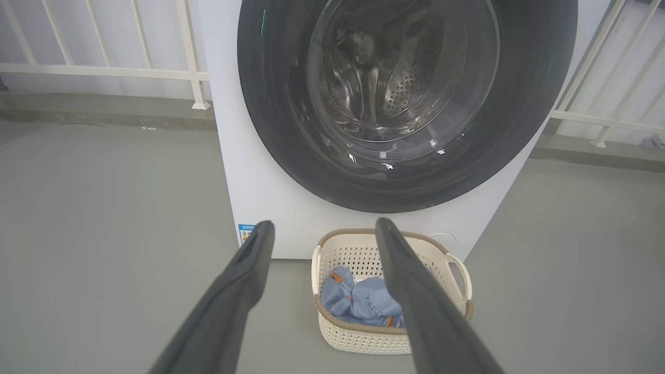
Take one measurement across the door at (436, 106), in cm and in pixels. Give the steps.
Actual size ≈ 45.1 cm
Endpoints: (246, 106), (552, 106)
Size in pixels = 552 - 246 = 306 px
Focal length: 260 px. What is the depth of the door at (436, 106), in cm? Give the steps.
Depth = focal length × actual size / size in pixels = 260 × 45.1 / 306 = 38.3 cm
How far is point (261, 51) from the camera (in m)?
0.334
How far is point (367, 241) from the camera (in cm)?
56.9
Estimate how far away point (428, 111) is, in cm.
46.0
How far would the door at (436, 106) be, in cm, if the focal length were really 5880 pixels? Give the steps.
Depth = focal length × actual size / size in pixels = 5880 × 45.1 / 306 = 866.6 cm
